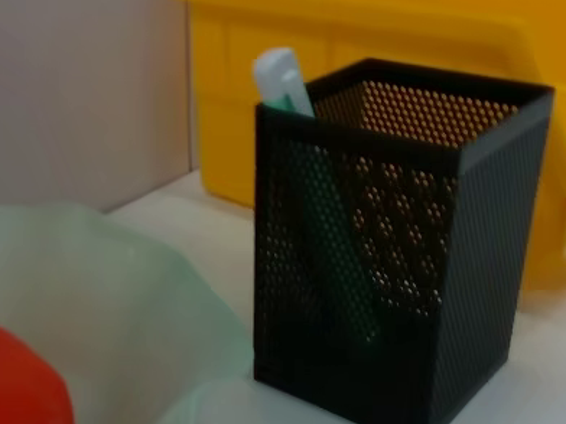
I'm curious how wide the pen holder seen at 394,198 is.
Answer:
The real-world width of the pen holder seen at 394,198 is close to 97mm.
